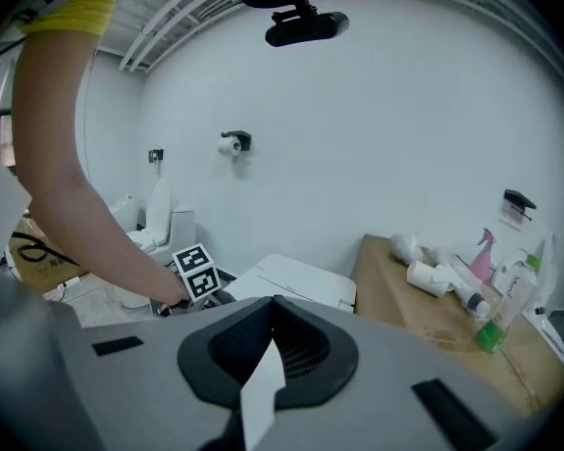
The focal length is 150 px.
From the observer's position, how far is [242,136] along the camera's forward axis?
2.488 ft

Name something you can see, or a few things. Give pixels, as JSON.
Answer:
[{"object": "pink spray bottle", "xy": [485, 257]}, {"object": "little white strip", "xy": [261, 395]}]

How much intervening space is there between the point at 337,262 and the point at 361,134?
64.7cm

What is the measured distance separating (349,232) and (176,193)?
1442 mm

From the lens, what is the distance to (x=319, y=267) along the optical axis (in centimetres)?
80.8

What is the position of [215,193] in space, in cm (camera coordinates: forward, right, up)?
(98.6, -47.5, 22.8)

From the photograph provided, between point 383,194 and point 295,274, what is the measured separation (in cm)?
53.4

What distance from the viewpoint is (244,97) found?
74.6cm

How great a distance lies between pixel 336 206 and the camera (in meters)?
0.707

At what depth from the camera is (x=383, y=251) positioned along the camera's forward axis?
1.626ft

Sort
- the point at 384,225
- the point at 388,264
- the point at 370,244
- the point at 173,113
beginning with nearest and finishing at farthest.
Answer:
the point at 388,264, the point at 370,244, the point at 384,225, the point at 173,113

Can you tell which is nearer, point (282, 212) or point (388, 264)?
point (388, 264)

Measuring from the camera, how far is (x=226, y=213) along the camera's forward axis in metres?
0.984

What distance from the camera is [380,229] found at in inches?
25.59

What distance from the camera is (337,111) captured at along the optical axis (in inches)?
23.55

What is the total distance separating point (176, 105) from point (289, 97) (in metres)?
1.200

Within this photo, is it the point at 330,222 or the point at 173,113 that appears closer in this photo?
the point at 330,222

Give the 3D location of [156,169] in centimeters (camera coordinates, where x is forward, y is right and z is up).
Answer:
(125.8, -137.4, 62.3)
